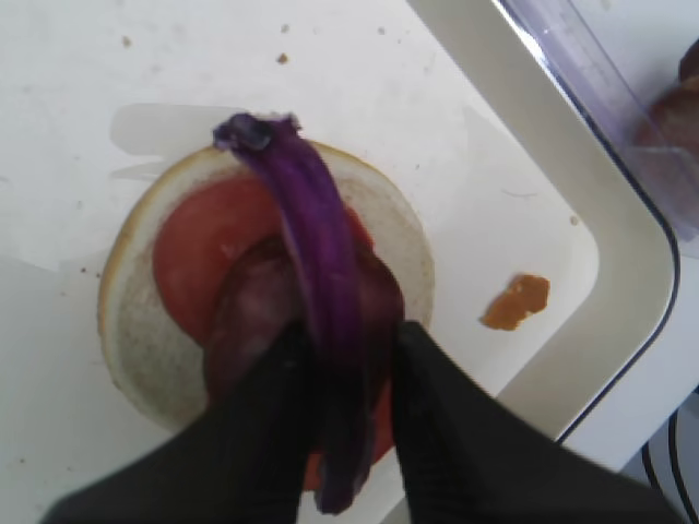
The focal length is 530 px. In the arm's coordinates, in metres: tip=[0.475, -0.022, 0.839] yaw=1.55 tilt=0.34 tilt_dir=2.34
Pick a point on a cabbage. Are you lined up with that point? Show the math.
Cabbage: pixel (318, 273)
Spot straight below the gripper: (354, 360)
Offset right in the image ~ -0.011 m
Offset up in the image ~ 0.024 m
Image right, in the arm's axes = (cos(yaw), sin(yaw)) = (cos(1.55), sin(1.55)) = (0.021, 1.000)
Image up, in the arm's axes = (-sin(yaw), cos(yaw)) = (-1.000, 0.021)
Move = offset right * image right + offset up * image up = -0.011 * (0.021, 1.000) + 0.024 * (-1.000, 0.021) = (-0.024, -0.010) m
New position = tip + move = (0.475, -0.022) + (-0.024, -0.010) = (0.451, -0.032) m
Distance to move = sqrt((-0.024)**2 + (-0.010)**2) = 0.026 m
Lined up (within 0.02 m)? 0.026 >= 0.02, so no
